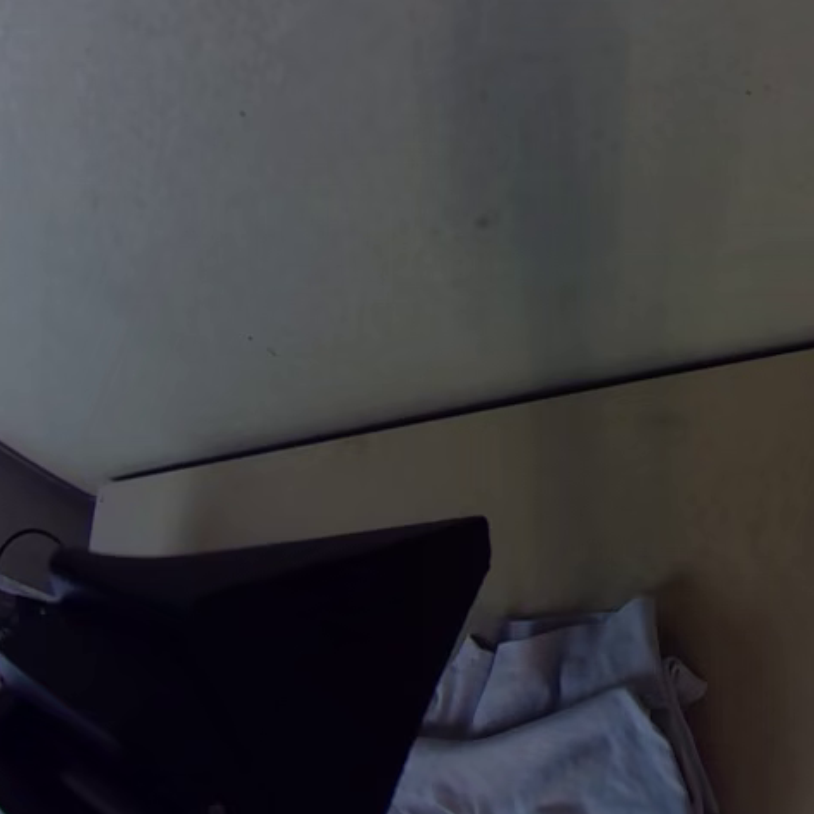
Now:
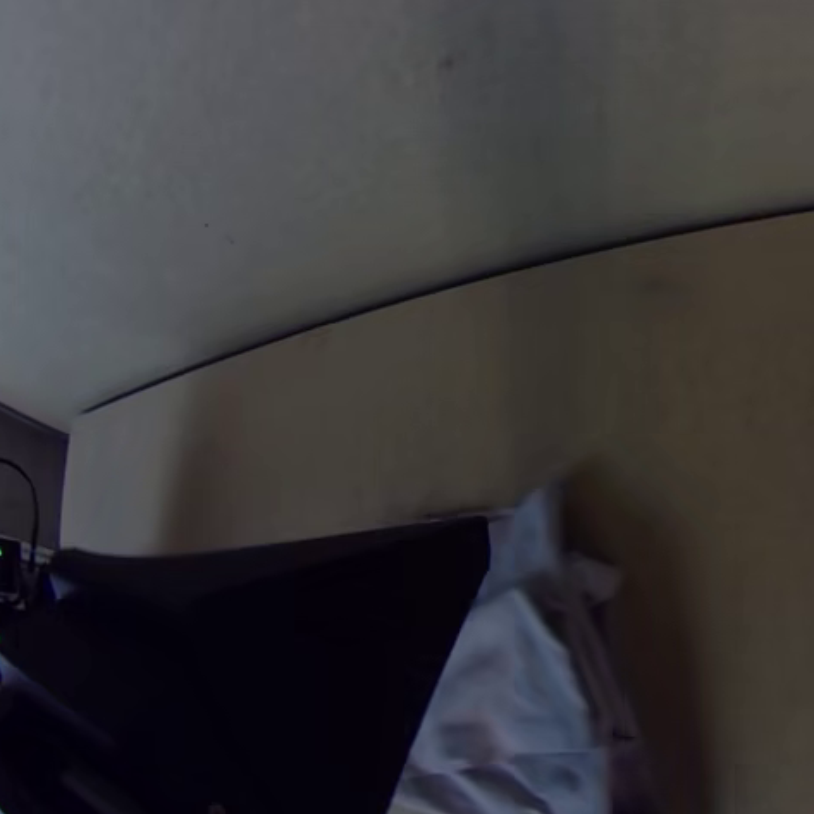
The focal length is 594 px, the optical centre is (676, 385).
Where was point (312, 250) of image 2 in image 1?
[350, 368]
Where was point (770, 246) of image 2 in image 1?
[773, 383]
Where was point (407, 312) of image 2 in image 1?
[439, 430]
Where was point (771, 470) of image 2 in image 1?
[771, 589]
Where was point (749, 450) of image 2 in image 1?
[752, 571]
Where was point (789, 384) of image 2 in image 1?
[788, 512]
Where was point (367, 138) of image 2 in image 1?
[407, 280]
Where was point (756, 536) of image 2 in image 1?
[757, 646]
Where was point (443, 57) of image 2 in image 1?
[479, 216]
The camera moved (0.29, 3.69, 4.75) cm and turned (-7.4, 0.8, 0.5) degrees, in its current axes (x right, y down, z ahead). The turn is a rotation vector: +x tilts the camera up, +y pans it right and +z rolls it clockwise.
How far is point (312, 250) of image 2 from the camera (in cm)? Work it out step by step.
Same point in image 1: (350, 368)
Lens distortion: too large to triangulate
Depth by eye ≈ 39.8 cm
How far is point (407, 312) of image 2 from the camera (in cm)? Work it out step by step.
Same point in image 1: (439, 430)
Lens distortion: too large to triangulate
Depth by eye ≈ 44.6 cm
